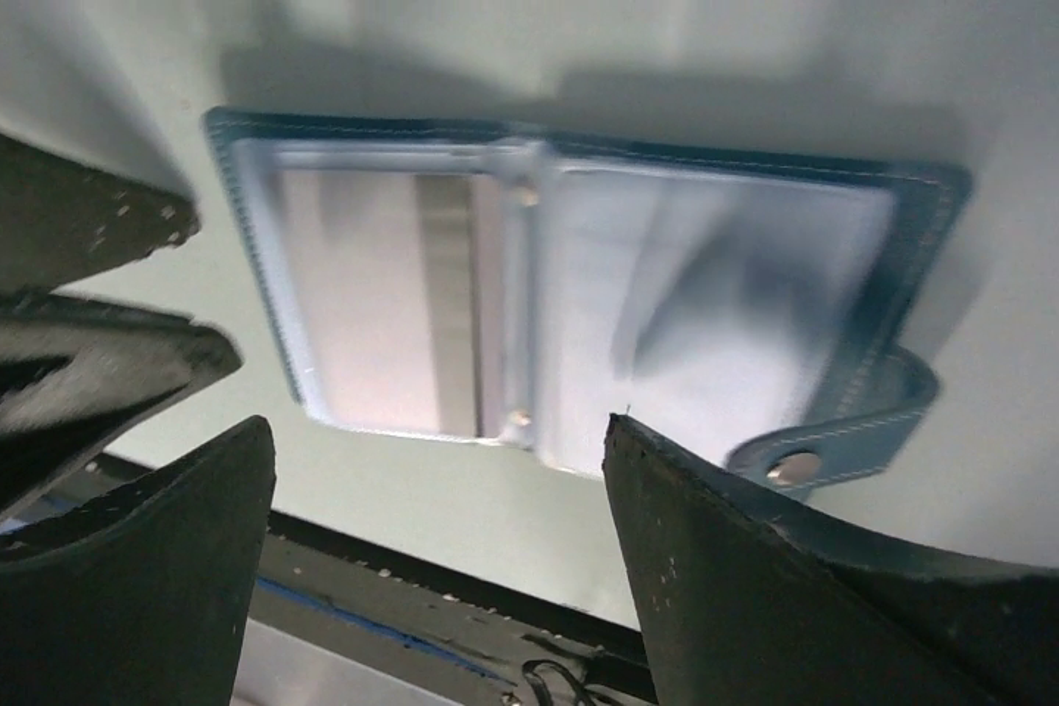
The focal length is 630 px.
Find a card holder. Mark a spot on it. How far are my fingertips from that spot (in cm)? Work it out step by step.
Where the fingertips would meet: pixel (438, 428), depth ≈ 14.9 cm
Card holder: pixel (528, 280), depth ≈ 15.3 cm
Ahead = object depth − fingertip depth = 15.3 − 14.9 = 0.4 cm
Right of the fingertips ≈ 2.2 cm
Down from the fingertips ≈ -3.5 cm
Straight-line distance = √(ahead² + right² + down²) = √(0.4² + 2.2² + (-3.5)²) = 4.2 cm
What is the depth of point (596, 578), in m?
0.235
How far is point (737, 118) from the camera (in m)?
0.118
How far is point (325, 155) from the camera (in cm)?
14.2
